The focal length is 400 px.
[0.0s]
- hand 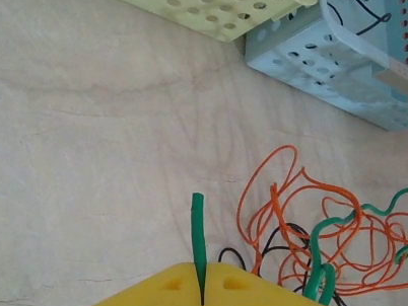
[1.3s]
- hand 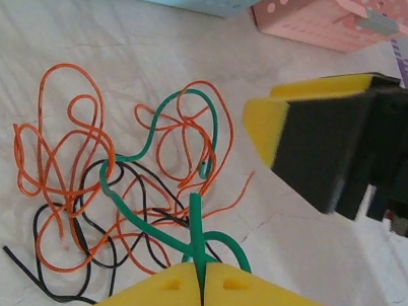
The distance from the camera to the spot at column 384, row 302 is 42.1 centimetres.
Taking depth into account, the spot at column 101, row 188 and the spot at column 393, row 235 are 38.2 centimetres apart.
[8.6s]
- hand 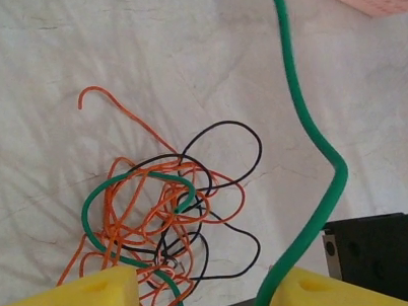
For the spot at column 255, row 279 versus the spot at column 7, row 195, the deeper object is the spot at column 255, row 279.
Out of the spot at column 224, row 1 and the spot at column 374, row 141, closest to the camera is the spot at column 224, row 1.
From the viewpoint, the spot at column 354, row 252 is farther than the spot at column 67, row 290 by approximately 6.4 centimetres.
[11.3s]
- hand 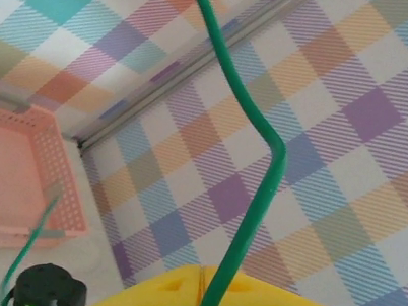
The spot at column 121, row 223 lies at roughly 102.7 centimetres from the camera.
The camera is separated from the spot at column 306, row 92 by 88.1 centimetres.
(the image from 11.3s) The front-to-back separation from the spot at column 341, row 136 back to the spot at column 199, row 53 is 14.8 centimetres.
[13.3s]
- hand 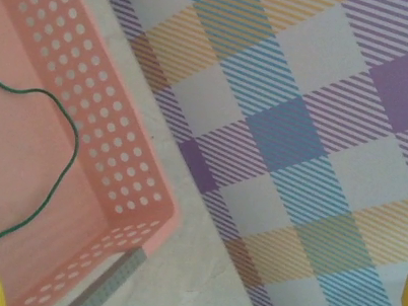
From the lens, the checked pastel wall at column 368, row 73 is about 48.5 centimetres away.
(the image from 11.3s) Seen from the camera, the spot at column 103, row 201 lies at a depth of 106.5 centimetres.
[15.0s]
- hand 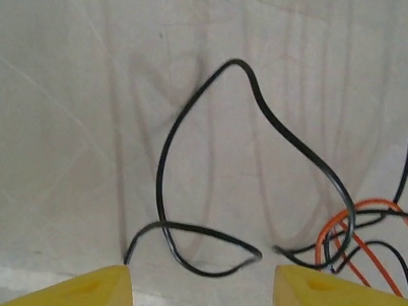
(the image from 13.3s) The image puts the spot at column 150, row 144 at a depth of 35.5 centimetres.
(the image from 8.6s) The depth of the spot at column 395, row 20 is 54.3 centimetres.
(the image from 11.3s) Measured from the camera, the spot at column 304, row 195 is 84.5 centimetres away.
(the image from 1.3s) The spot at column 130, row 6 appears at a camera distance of 28.1 centimetres.
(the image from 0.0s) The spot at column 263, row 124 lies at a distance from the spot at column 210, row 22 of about 8.5 centimetres.
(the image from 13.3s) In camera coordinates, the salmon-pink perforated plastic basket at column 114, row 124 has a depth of 35.8 centimetres.
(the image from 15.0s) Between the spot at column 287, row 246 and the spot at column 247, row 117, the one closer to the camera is the spot at column 247, row 117.
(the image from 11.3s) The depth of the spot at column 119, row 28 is 80.1 centimetres.
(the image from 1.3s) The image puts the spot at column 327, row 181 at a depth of 18.4 centimetres.
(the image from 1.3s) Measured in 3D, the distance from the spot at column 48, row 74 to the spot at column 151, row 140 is 7.7 centimetres.
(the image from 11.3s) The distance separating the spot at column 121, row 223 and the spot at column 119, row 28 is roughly 49.1 centimetres.
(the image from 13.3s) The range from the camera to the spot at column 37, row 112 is 36.0 centimetres.
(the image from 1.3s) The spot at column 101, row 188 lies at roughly 22.2 centimetres from the camera.
